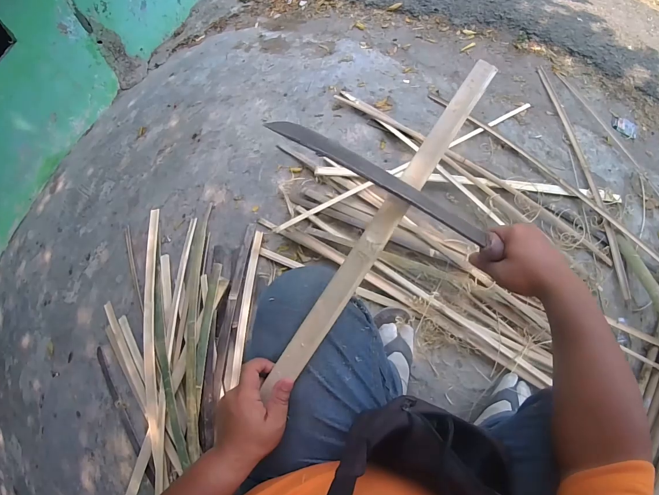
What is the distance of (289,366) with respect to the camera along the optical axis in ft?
1.316

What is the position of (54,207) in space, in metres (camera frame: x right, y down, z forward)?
(-1.138, -0.183, 1.139)

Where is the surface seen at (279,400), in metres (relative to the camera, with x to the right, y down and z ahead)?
(-0.060, 0.174, 0.381)

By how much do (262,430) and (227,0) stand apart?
2.153m

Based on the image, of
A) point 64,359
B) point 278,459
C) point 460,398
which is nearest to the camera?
point 278,459

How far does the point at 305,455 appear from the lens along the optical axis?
15.42 inches

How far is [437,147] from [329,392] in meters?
0.325

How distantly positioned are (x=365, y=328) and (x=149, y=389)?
0.623m

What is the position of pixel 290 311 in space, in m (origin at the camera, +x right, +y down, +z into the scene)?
(-0.048, 0.077, 0.426)

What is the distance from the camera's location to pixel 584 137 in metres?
0.935

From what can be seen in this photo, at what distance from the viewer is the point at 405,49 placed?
124.3 cm

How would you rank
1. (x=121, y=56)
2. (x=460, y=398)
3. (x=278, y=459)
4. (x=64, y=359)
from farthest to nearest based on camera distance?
1. (x=121, y=56)
2. (x=64, y=359)
3. (x=460, y=398)
4. (x=278, y=459)

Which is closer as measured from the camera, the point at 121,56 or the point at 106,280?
the point at 106,280

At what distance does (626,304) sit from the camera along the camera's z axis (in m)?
0.706

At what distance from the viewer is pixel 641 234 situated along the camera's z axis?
0.757m

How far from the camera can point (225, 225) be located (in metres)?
0.970

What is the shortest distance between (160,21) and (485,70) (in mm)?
1902

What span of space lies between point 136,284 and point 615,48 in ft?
6.613

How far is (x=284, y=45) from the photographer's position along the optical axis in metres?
1.388

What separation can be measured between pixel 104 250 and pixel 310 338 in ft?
3.155

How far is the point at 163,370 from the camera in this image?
77.2 cm

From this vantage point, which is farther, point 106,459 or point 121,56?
point 121,56
